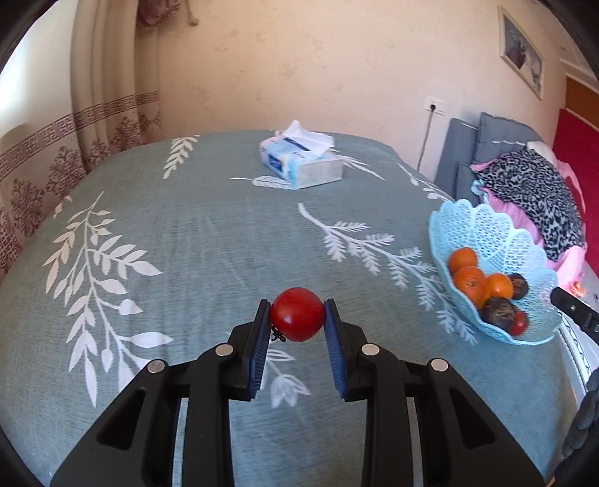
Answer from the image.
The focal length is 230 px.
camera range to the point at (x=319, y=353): 16.4 centimeters
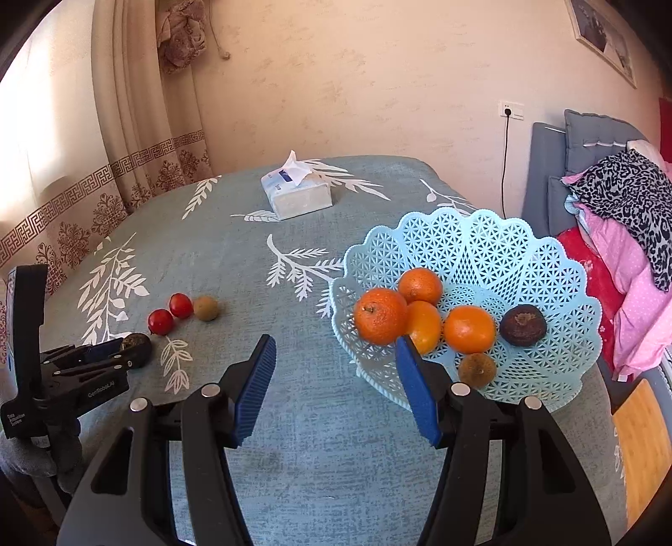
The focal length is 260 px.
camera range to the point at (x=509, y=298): 20.4 centimeters
